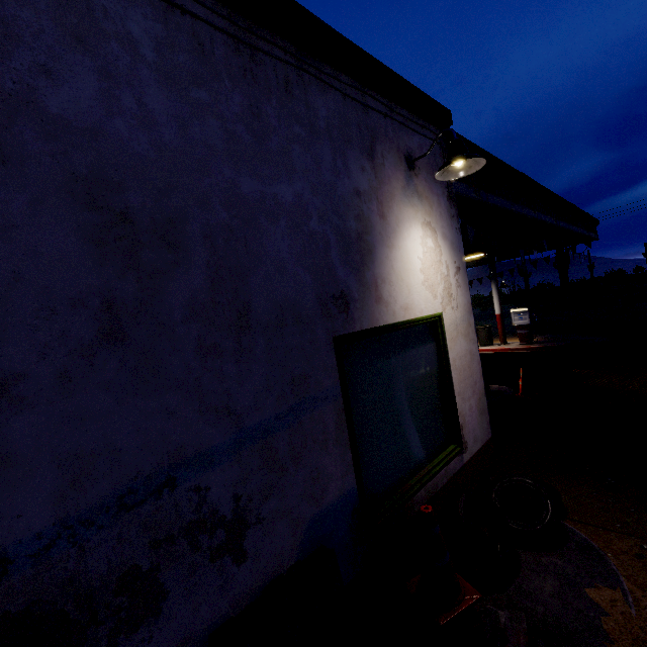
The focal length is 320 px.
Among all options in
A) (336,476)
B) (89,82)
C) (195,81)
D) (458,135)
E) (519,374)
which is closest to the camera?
(89,82)

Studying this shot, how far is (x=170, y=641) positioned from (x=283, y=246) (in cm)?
221

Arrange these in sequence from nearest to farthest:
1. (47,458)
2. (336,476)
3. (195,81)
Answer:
1. (47,458)
2. (195,81)
3. (336,476)

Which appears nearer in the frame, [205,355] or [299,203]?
[205,355]

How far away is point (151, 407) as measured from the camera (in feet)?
5.20

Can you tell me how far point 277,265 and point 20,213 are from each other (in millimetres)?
1266

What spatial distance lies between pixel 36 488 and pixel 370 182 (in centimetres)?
303

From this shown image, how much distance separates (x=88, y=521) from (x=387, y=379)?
89.5 inches

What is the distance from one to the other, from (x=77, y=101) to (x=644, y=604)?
16.7 feet

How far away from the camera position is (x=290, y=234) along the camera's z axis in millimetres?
2285

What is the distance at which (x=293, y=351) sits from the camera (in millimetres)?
2205

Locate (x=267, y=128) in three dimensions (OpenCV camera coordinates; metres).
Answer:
(-0.39, -1.34, 2.23)

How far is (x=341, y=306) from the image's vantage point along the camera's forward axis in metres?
2.56

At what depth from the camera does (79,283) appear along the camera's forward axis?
1.44 metres

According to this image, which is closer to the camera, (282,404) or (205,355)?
(205,355)

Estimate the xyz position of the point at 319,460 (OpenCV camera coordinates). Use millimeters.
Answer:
(-25, 961, 2270)

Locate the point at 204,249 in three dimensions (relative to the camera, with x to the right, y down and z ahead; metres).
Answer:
(-0.68, -0.42, 1.85)

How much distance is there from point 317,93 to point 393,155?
1.04 meters

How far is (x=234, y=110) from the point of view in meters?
2.07

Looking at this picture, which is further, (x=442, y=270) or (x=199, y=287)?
(x=442, y=270)

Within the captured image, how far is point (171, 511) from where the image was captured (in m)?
1.60

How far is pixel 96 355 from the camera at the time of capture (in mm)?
1456

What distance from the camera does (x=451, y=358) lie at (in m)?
3.73
